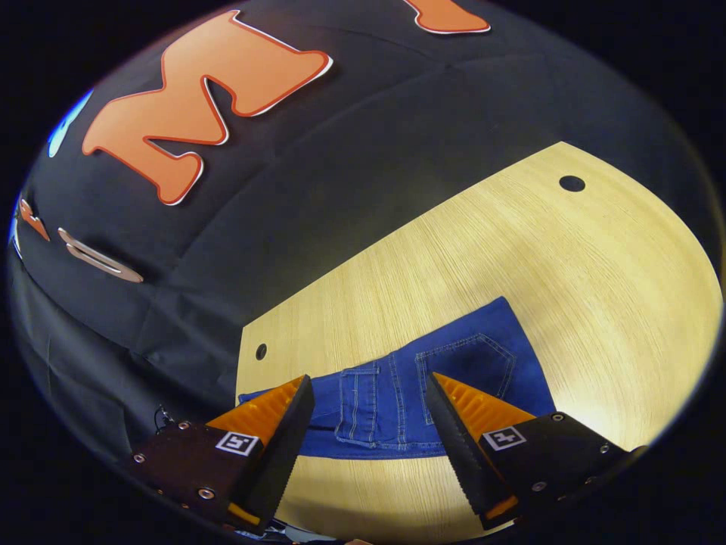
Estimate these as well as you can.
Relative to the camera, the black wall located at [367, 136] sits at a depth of 12 inches.
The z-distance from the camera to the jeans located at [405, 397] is 11 inches.
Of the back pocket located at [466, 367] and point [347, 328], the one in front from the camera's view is the back pocket located at [466, 367].
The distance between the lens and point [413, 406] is 10 inches.
